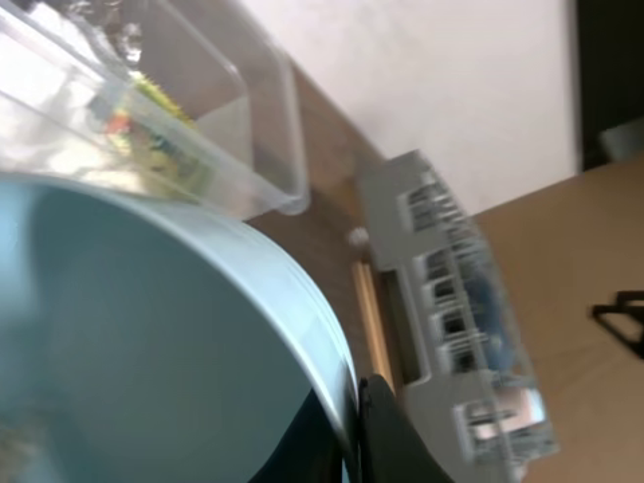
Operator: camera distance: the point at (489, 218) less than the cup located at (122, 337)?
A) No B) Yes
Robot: A) No
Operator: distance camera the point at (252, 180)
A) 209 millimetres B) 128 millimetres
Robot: A) 209 millimetres
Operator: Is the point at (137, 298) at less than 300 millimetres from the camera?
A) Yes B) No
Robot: A) Yes
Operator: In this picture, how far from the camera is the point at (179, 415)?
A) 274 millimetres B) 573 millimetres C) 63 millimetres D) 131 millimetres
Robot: D) 131 millimetres
